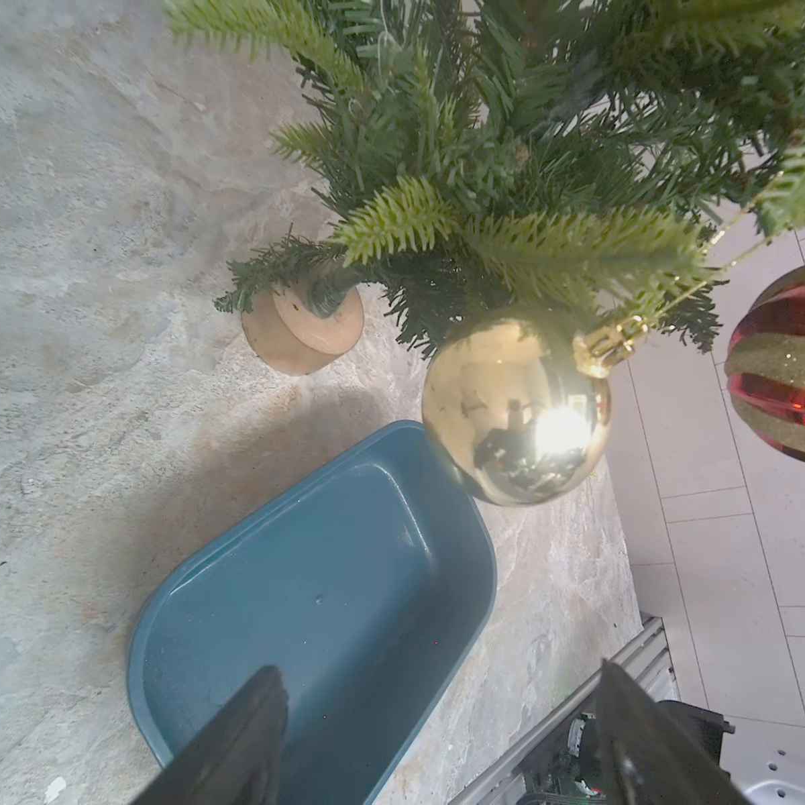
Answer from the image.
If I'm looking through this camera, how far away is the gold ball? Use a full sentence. The distance from the camera to the gold ball comes out to 120 mm.
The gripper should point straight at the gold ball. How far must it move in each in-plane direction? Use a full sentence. Lining the jaws up with the gold ball requires a translation of 18 mm right and 36 mm up.
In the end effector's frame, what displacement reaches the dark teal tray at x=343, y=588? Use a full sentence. Using the gripper's own axes, the move from the fingertips to the dark teal tray at x=343, y=588 is 75 mm left, 167 mm down and 185 mm forward.
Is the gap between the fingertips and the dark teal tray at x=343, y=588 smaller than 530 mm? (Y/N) Y
